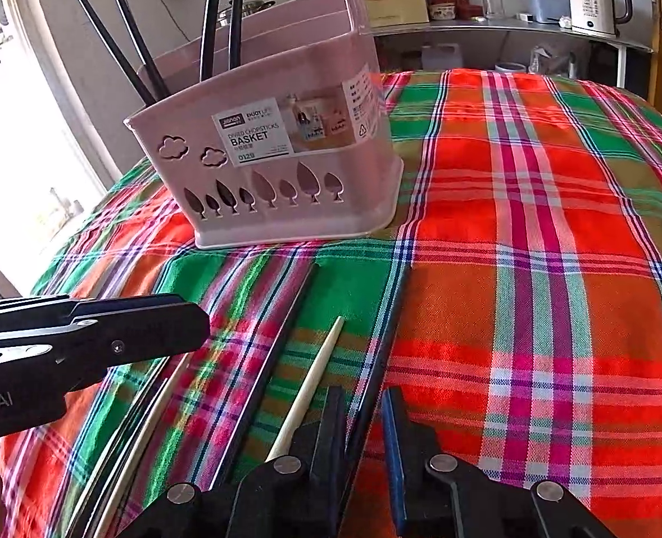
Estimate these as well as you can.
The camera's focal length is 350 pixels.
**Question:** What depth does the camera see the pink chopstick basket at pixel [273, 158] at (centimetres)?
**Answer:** 17.7 cm

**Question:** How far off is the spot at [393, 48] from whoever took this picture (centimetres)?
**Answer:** 116.0 cm

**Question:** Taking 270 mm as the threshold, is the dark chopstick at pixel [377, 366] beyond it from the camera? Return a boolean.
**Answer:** false

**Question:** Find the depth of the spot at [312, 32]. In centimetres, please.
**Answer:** 15.8 cm

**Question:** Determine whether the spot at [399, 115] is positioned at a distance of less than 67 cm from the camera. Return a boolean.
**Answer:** true

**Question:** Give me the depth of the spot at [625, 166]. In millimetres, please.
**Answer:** 179 mm

